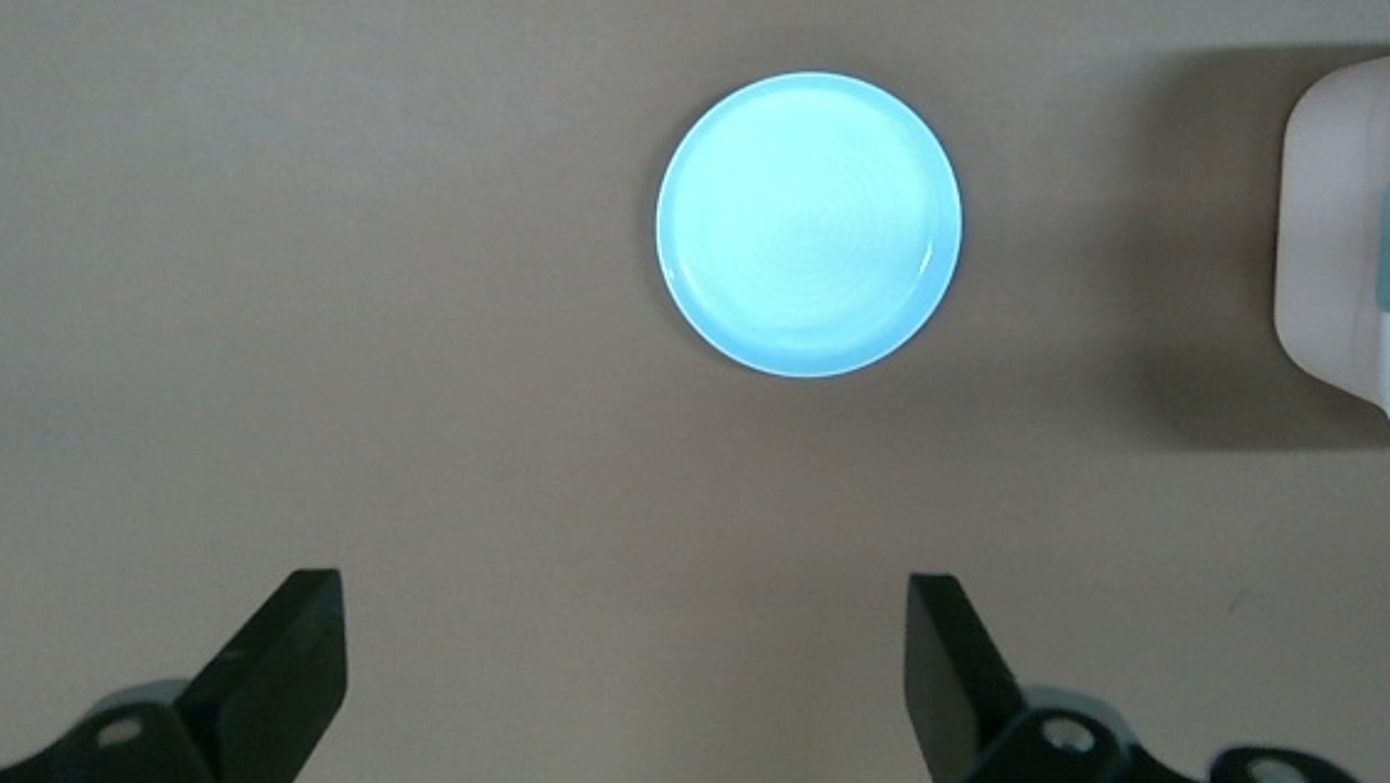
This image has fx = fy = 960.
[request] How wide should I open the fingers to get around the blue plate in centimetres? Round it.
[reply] 19
